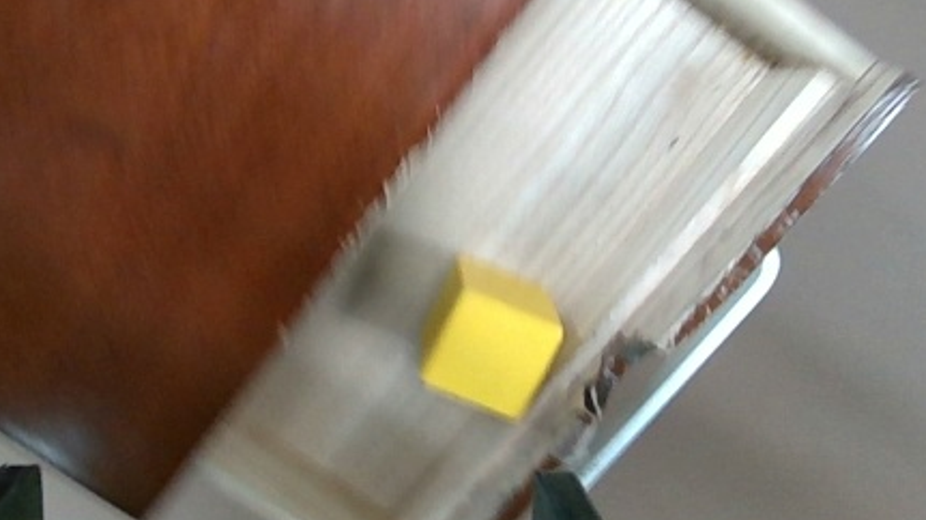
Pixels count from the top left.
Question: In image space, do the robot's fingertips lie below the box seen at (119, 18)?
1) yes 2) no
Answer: 1

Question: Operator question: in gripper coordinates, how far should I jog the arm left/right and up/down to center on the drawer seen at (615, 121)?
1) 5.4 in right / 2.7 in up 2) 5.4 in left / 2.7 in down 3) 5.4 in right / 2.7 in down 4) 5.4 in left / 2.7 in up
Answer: 1

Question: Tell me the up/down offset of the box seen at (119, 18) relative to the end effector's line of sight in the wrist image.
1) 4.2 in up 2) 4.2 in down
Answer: 1

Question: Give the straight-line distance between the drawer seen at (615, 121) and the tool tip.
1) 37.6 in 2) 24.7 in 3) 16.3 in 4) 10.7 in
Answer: 4

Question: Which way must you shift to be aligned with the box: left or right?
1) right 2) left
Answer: 2

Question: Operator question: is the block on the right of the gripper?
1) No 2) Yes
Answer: 2

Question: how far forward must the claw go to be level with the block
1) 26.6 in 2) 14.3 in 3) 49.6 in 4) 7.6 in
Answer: 4

